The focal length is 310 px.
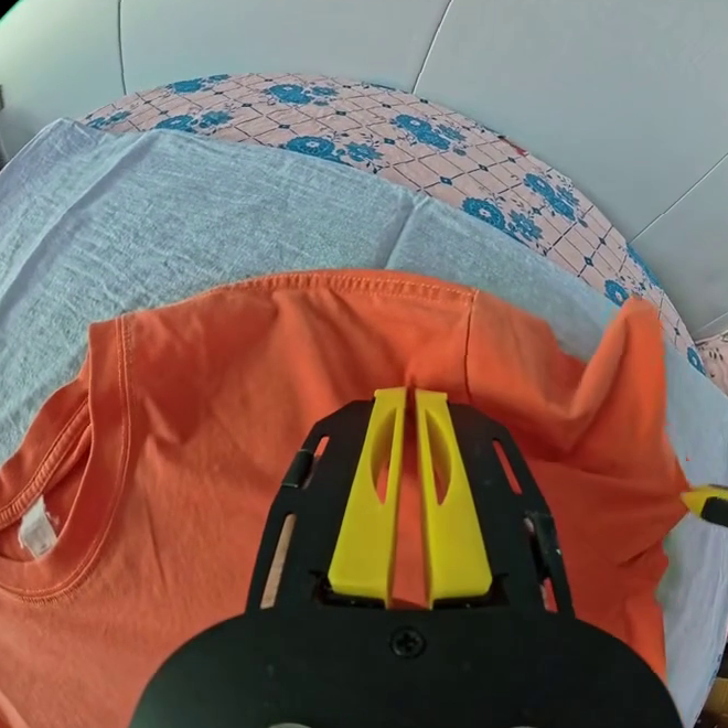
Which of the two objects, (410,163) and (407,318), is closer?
(407,318)

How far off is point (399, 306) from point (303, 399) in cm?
8.7

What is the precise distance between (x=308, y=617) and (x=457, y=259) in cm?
29.0

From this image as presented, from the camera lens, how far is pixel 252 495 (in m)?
0.155

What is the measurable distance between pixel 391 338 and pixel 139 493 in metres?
0.178

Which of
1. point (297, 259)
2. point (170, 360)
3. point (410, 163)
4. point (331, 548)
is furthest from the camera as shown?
point (410, 163)

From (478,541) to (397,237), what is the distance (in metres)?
0.261

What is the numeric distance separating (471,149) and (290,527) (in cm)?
53.0

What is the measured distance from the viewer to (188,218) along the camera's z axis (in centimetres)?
24.4

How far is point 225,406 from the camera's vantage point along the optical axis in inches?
7.05

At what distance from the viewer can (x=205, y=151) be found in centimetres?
28.6

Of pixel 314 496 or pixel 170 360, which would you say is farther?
pixel 170 360

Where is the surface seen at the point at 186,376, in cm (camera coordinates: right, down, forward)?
(-10.5, 0.5, 17.1)

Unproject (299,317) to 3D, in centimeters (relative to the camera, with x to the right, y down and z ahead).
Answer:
(-4.2, -3.1, 20.1)

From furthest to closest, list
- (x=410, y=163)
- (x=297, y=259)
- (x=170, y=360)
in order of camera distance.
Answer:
1. (x=410, y=163)
2. (x=297, y=259)
3. (x=170, y=360)

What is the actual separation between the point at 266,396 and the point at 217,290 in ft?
0.260

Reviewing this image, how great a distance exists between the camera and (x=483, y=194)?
0.350 meters

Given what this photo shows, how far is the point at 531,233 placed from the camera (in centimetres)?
33.8

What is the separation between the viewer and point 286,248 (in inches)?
9.66

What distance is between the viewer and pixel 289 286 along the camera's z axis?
0.703ft

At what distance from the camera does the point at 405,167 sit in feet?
1.111

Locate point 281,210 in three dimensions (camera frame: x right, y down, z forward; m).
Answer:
(-0.076, -0.139, 0.263)

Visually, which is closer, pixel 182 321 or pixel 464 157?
pixel 182 321
